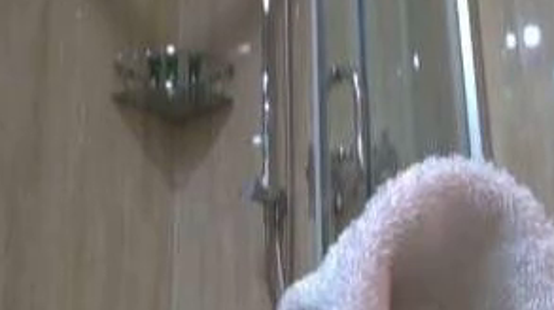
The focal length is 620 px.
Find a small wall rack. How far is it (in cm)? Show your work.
Location: (173, 78)
Endpoints: (118, 83), (231, 83)
Size in the image = 231 - 118 = 113 px
Physical size ≈ 29.2 cm
Depth = focal length * physical size / size in the image = 620 * 29.2 / 113 = 160.2 cm
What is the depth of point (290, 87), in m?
1.51
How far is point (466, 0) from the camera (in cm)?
121.2
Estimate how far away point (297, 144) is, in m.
1.47
